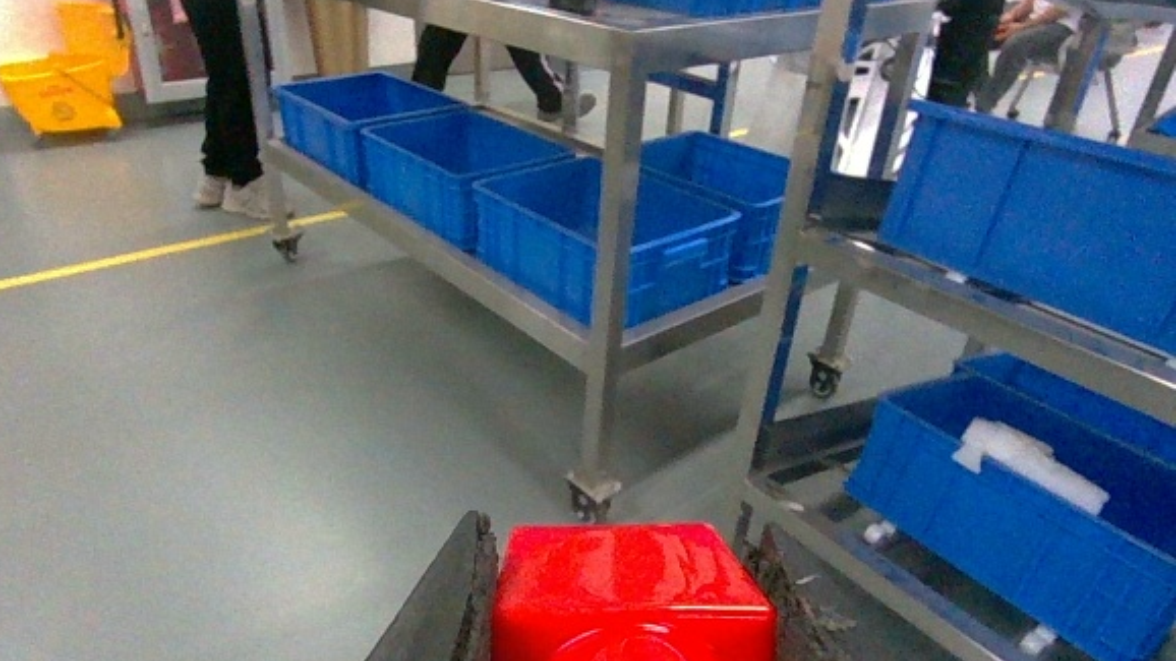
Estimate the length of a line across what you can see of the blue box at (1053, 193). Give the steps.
True size ~ 17.3 cm
Opposite edges: (1026, 295), (1069, 136)
Size in the image = sqrt((1069 - 1026)**2 + (295 - 136)**2) = 165 px
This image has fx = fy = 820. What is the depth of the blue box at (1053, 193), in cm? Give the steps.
Depth = focal length * true size / size in the image = 820 * 17.3 / 165 = 86.0 cm
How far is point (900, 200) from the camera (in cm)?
101.4
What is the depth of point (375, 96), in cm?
240.2
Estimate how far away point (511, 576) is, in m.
0.10
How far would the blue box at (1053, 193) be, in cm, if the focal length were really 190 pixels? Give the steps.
Depth = focal length * true size / size in the image = 190 * 17.3 / 165 = 19.9 cm
